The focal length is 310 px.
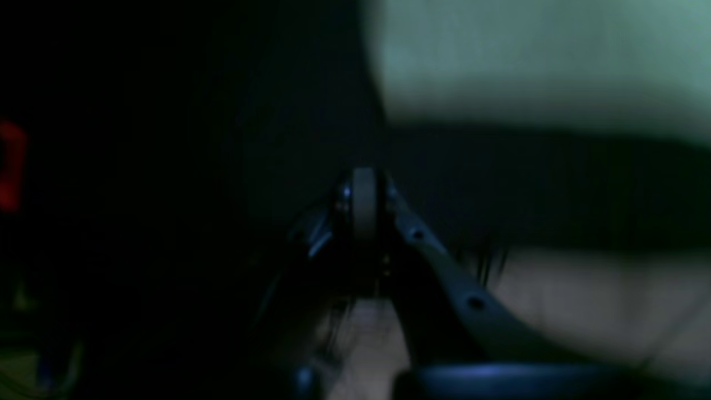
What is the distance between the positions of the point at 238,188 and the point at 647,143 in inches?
9.79

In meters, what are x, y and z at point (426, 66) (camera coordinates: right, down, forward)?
(0.045, -0.084, 0.193)

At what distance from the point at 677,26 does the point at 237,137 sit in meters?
0.29

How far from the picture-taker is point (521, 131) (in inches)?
7.19

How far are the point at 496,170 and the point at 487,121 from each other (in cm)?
3.1

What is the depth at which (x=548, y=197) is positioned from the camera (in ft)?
0.58

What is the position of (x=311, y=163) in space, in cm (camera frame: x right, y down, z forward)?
(-2.7, -2.2, 18.6)

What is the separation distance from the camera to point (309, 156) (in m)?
0.19

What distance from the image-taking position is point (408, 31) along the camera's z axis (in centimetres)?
19.7

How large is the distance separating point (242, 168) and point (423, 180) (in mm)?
110

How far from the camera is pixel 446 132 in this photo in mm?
185

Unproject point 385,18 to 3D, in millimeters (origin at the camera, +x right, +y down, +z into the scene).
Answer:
(20, -118, 199)

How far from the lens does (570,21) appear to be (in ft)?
0.62

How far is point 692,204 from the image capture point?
0.17m

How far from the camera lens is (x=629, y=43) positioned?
0.19 m

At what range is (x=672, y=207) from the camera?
17.5 centimetres

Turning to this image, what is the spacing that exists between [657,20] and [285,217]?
0.27 metres

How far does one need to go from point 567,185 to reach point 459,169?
64 mm
